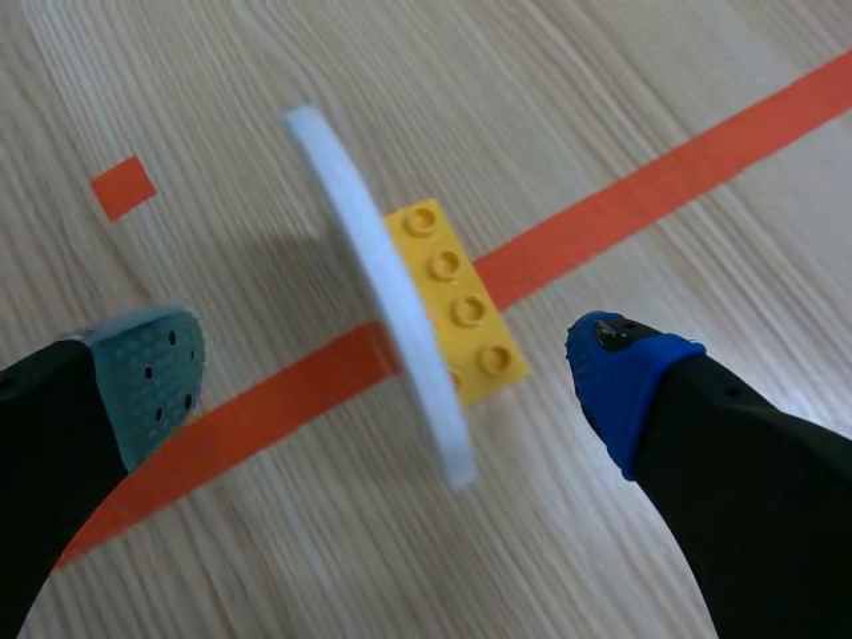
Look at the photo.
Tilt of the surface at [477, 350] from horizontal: 5 degrees
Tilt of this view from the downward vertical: 14 degrees
